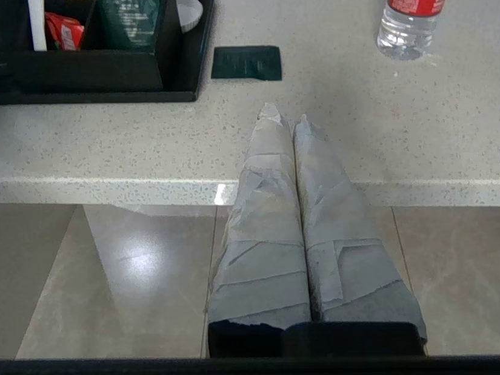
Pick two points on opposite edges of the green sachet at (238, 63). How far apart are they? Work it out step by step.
Actual size ~ 8.1 cm
Edge pixels: (212, 63), (281, 63)
Apparent size = 281 - 212 = 69 px
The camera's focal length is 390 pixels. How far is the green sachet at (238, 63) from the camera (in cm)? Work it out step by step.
Distance from the camera = focal length * actual size / apparent size = 390 * 8.1 / 69 = 45.8 cm
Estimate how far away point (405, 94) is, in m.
0.421
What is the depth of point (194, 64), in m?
0.456
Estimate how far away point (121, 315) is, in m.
1.160
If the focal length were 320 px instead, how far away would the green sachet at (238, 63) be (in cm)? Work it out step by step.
Distance from the camera = focal length * actual size / apparent size = 320 * 8.1 / 69 = 37.6 cm
